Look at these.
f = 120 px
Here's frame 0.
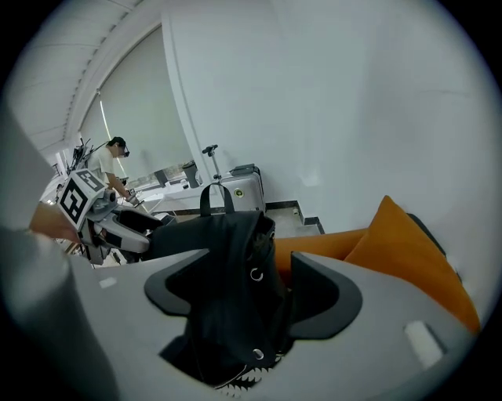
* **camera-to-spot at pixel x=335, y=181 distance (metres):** 0.66
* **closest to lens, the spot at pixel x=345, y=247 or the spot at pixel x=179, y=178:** spot at pixel x=345, y=247
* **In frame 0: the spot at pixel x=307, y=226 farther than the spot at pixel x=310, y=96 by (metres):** 0.43
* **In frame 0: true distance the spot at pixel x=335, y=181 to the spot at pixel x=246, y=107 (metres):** 0.90
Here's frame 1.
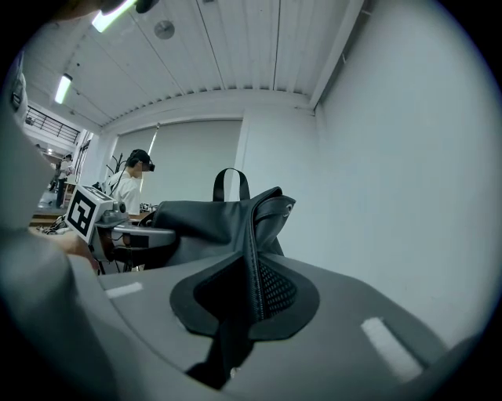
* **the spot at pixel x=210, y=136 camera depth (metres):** 1.75
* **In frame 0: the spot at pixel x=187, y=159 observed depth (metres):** 1.32
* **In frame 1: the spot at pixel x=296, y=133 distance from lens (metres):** 1.48
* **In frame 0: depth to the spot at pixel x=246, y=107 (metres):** 0.86
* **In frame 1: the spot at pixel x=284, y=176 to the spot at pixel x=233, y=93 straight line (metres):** 1.55
